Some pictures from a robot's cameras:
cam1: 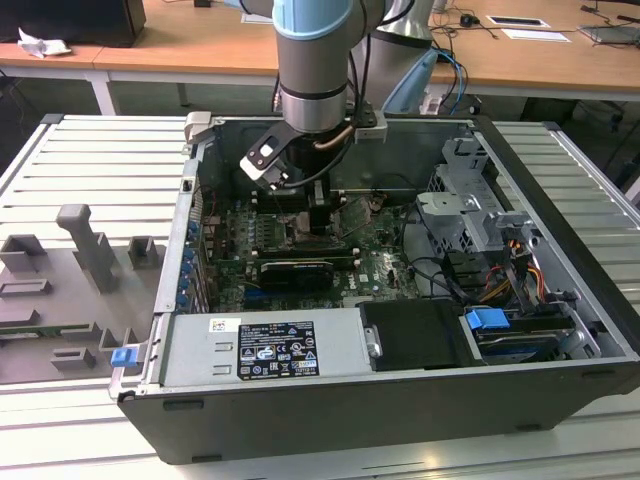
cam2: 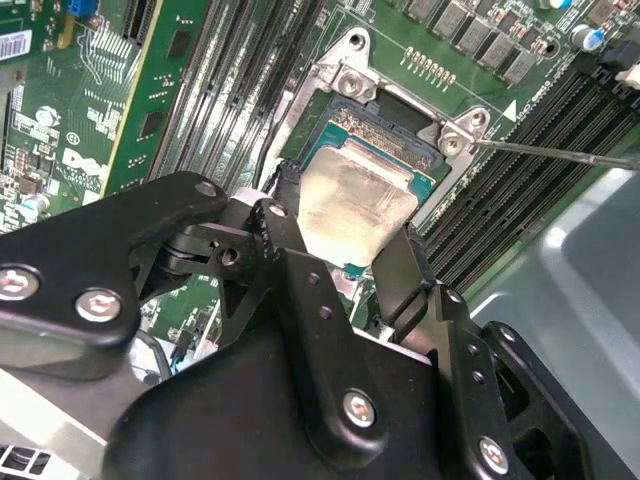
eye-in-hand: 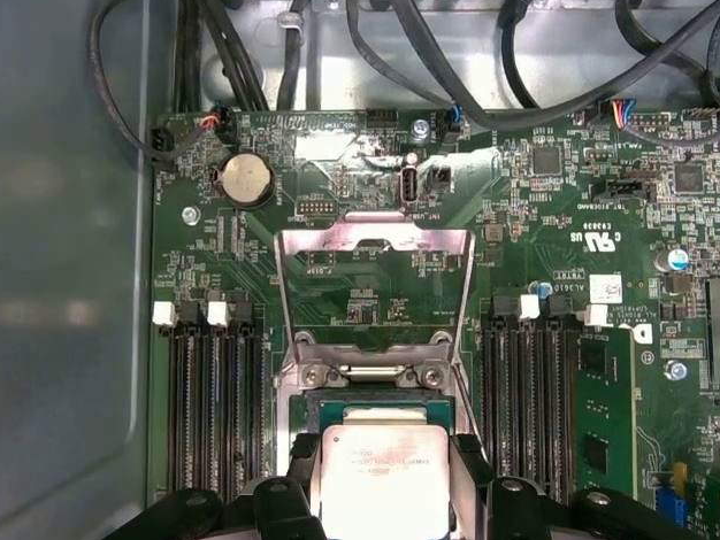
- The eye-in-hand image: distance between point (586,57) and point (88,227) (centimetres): 21.6
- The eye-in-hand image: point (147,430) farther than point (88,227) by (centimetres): 3.2
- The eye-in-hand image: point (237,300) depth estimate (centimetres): 18.4
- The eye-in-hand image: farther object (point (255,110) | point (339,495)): point (255,110)
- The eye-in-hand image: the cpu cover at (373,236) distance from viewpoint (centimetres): 18.3
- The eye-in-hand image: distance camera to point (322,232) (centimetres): 18.1
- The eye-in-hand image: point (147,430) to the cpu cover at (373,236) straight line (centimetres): 12.0
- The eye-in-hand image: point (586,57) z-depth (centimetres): 20.5
